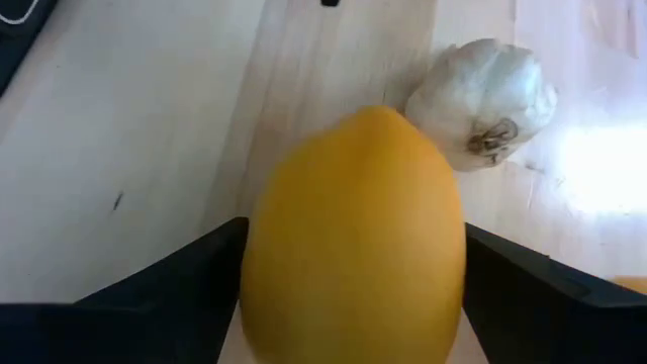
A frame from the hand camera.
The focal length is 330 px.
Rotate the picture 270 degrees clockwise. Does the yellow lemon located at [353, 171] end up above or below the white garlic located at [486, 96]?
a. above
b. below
b
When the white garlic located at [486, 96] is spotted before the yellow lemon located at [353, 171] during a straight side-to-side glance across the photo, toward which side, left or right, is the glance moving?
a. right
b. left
b
